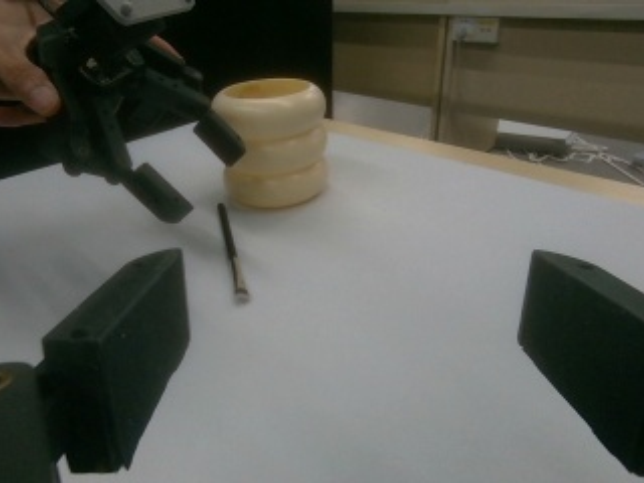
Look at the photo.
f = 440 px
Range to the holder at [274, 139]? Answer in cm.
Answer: 36 centimeters
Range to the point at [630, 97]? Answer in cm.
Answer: 138 centimeters
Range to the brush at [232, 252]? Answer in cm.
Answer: 33 centimeters
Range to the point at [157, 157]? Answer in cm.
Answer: 52 centimeters
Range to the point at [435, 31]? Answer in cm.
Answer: 162 centimeters
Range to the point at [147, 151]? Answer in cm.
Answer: 53 centimeters
